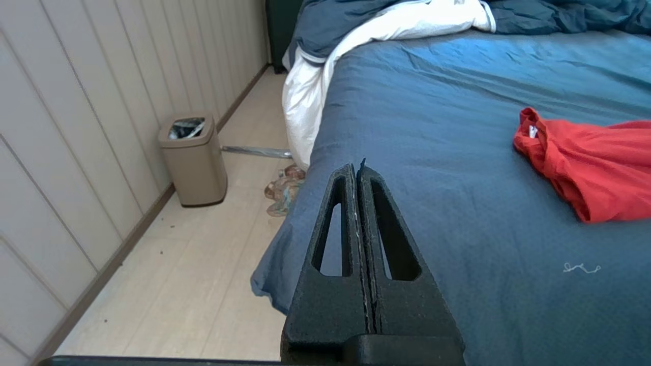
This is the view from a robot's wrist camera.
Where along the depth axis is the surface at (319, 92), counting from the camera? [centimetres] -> 97 centimetres
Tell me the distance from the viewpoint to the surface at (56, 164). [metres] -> 0.79 metres
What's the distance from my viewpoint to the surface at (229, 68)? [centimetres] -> 165 centimetres
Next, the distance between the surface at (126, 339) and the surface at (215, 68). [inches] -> 46 inches
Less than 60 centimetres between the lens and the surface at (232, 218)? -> no
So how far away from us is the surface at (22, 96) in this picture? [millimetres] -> 705 millimetres
